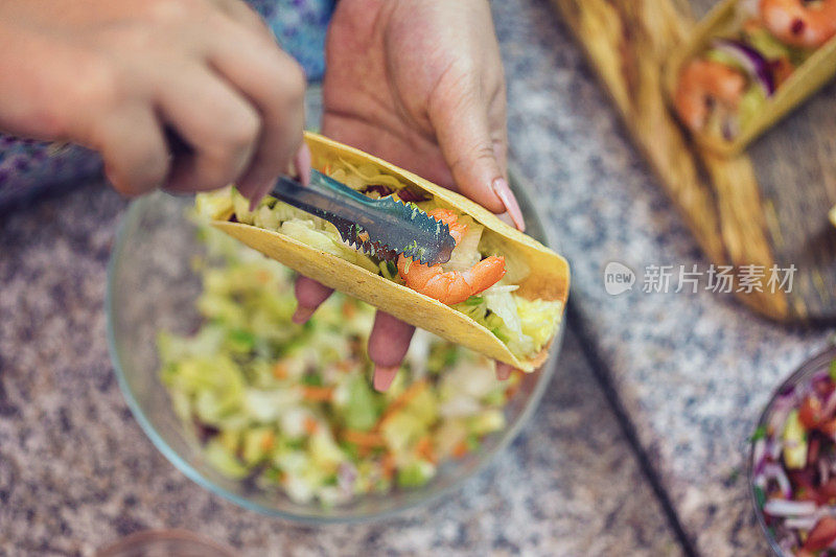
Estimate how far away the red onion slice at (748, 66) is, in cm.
65.9
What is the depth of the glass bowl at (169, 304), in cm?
67.4
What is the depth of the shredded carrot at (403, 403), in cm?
68.1
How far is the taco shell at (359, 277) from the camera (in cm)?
55.4
